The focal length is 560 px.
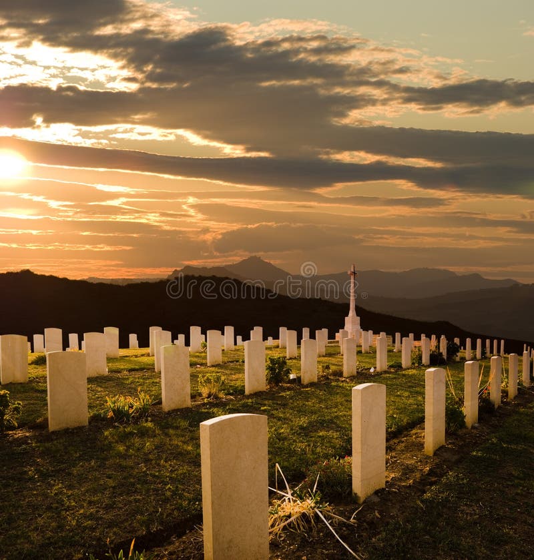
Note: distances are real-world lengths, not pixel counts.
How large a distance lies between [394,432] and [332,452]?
2.13 meters

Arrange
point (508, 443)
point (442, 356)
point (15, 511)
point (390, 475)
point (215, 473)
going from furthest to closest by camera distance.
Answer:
point (442, 356)
point (508, 443)
point (390, 475)
point (15, 511)
point (215, 473)

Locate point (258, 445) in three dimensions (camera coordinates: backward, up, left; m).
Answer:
(-5.52, -1.64, 0.08)

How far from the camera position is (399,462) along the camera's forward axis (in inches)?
348

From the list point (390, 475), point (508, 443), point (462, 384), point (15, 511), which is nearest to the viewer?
point (15, 511)

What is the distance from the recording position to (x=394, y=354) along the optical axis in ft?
80.2

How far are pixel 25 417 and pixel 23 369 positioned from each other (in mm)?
4188

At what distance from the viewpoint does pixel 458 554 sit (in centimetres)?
596

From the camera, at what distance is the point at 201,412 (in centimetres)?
1143

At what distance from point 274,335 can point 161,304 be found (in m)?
14.3

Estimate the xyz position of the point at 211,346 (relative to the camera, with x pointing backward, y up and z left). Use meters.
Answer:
(-19.03, -2.28, 1.88)

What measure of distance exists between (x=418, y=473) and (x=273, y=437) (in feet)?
8.20

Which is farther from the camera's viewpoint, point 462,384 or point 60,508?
point 462,384

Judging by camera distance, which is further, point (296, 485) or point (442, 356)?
point (442, 356)

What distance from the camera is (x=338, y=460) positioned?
27.6 feet

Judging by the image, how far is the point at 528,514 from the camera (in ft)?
23.4

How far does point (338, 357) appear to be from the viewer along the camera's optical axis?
2228cm

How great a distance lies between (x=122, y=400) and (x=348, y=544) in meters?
6.05

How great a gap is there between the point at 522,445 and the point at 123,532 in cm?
741

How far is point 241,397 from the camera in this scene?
1323cm

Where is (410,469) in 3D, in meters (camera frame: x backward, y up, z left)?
(-8.50, -2.89, -2.18)

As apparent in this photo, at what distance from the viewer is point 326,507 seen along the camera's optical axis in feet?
21.6

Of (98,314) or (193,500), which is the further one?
(98,314)
